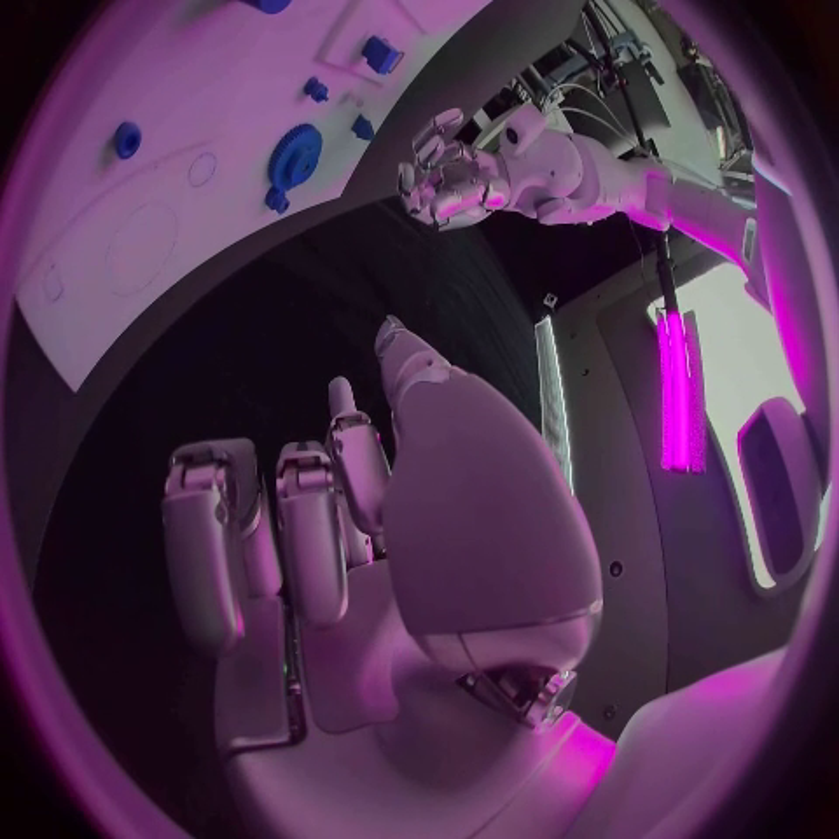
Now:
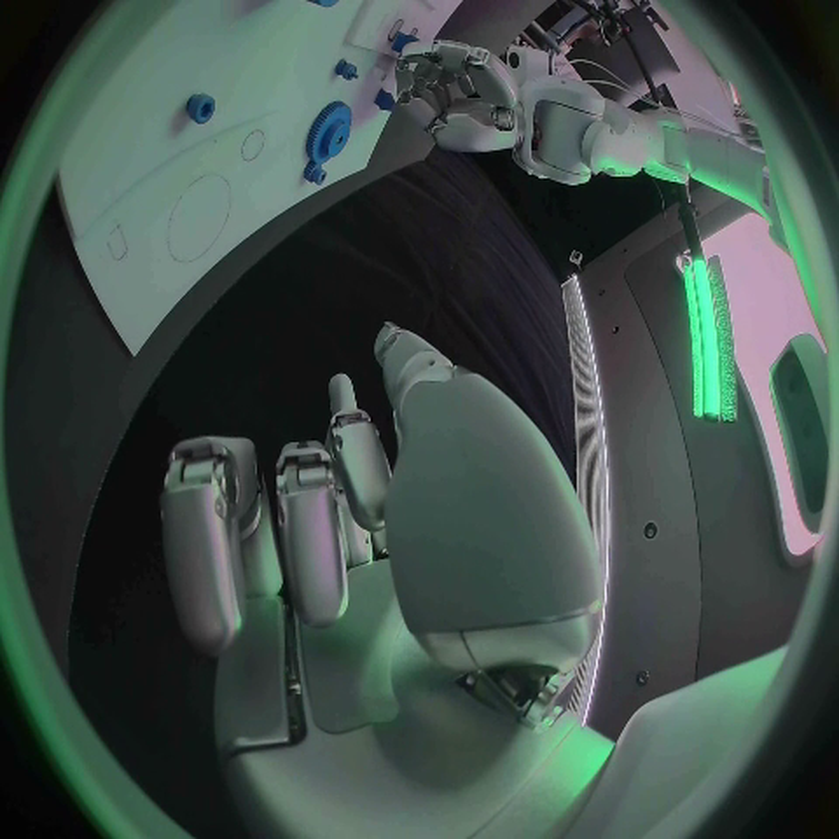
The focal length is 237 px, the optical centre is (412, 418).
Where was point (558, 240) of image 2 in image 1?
[533, 279]
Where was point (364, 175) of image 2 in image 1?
[336, 205]
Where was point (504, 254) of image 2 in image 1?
[480, 293]
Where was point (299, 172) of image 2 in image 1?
[260, 198]
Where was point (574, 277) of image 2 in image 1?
[547, 318]
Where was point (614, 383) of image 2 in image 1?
[582, 426]
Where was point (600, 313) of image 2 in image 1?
[571, 356]
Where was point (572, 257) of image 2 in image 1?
[547, 300]
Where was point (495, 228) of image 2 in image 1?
[473, 266]
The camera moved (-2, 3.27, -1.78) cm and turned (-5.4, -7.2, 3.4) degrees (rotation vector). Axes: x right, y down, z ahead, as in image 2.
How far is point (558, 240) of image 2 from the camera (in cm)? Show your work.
In image 1: (533, 279)
Lens distortion: too large to triangulate
Depth ≈ 240.6 cm
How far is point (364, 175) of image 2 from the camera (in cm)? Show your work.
In image 1: (336, 205)
Lens distortion: too large to triangulate
Depth ≈ 35.9 cm
